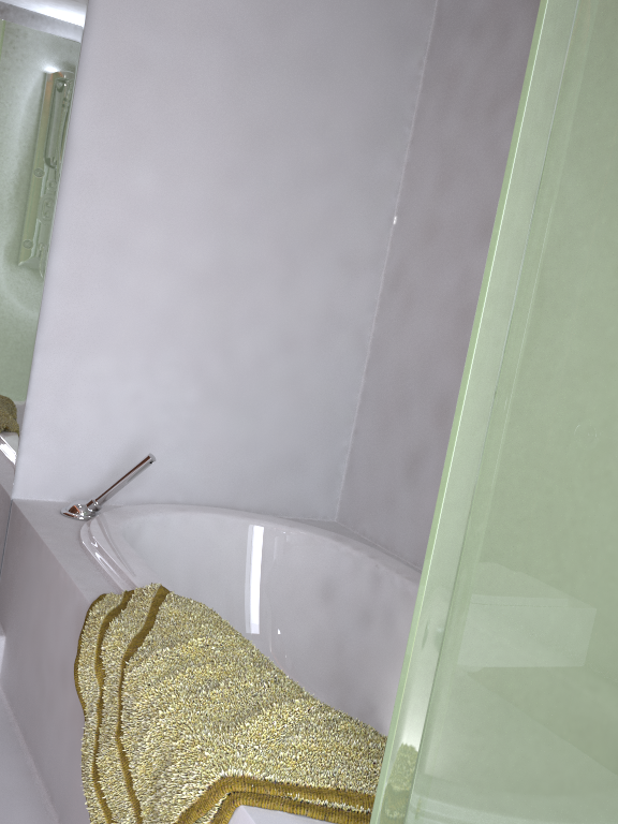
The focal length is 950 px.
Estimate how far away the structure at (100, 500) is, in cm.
256.1
